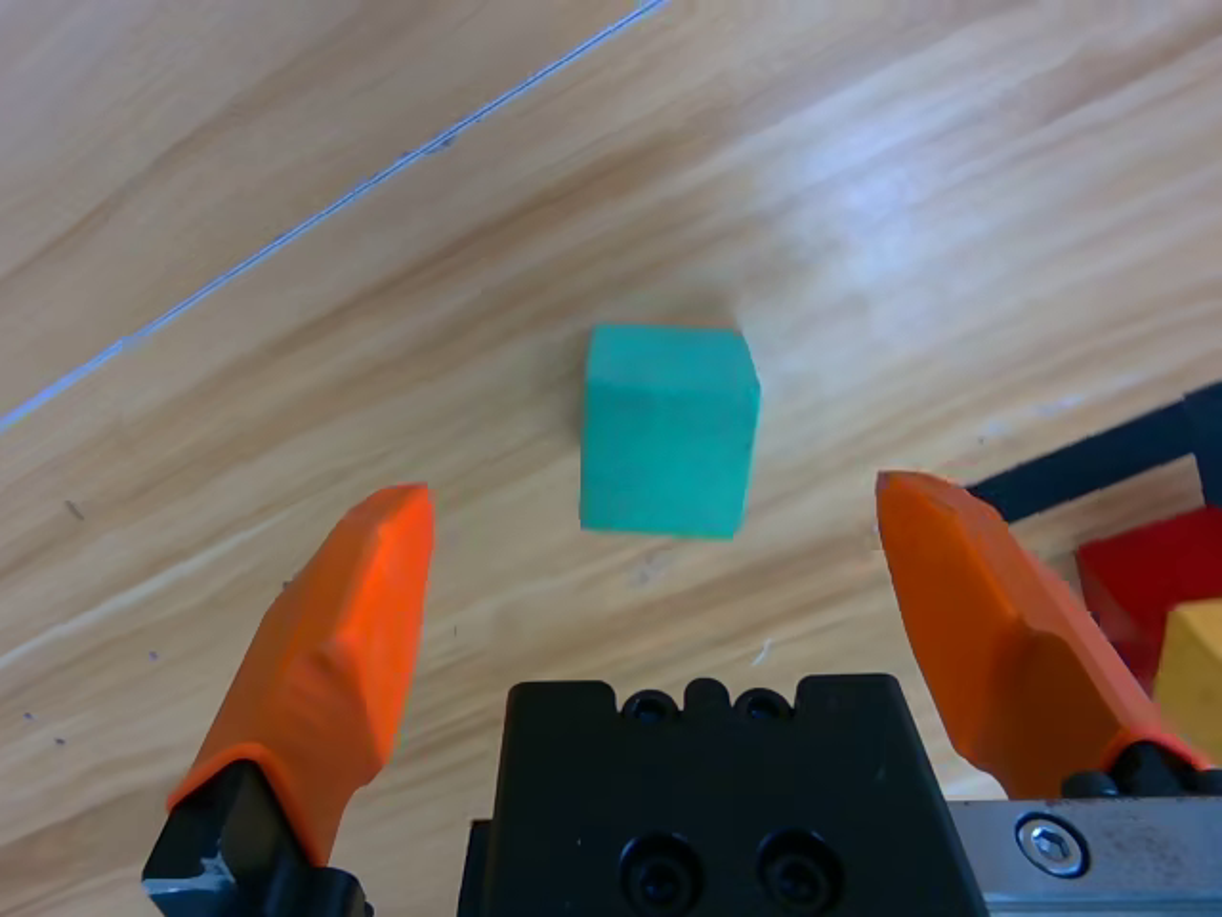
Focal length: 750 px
> Facing the camera, which way do I nudge the tape so it gets nearer the green cube at (669, 430), my left or right?
right
> Which side of centre, right or left, is the only one the tape is absent from?
left
